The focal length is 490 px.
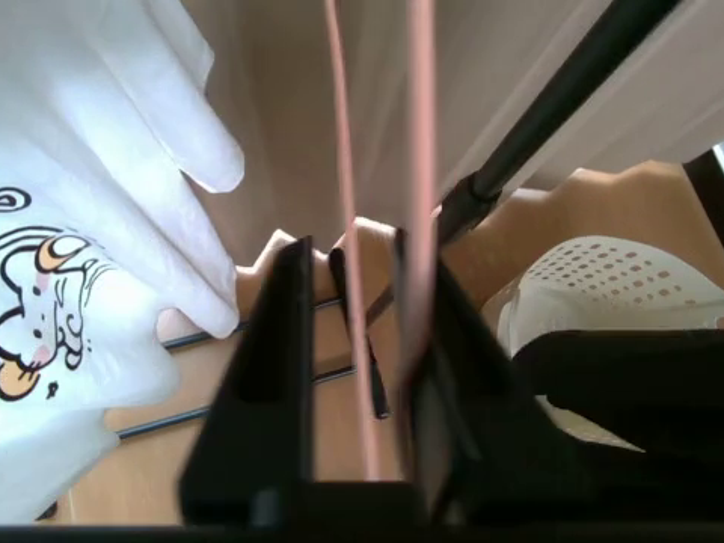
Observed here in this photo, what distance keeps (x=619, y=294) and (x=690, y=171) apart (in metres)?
0.548

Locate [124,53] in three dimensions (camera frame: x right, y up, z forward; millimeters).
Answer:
(-146, 134, 291)

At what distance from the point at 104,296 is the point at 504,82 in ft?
1.843

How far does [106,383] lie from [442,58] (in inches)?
22.08

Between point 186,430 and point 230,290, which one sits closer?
point 230,290

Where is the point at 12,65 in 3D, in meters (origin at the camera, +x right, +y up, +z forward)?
(-0.178, 0.106, 0.236)

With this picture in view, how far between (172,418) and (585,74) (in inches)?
41.82

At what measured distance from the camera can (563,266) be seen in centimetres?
111.4

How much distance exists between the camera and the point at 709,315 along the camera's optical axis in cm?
97.4

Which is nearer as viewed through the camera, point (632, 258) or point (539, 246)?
point (632, 258)

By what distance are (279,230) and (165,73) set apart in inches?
33.70

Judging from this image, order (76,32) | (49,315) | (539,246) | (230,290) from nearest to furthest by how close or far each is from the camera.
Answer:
(76,32)
(49,315)
(230,290)
(539,246)

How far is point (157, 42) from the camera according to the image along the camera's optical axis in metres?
0.300

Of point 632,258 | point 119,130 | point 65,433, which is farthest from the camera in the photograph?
point 632,258

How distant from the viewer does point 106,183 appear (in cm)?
34.4

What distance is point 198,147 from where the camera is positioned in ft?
1.312

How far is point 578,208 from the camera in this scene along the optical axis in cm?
136.7

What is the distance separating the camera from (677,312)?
3.378 feet

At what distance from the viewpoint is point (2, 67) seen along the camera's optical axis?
231mm

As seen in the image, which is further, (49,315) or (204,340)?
(204,340)

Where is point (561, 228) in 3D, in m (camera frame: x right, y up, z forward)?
(0.521, 0.113, 1.344)

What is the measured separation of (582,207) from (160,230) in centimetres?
120.4

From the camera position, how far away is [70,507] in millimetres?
1005
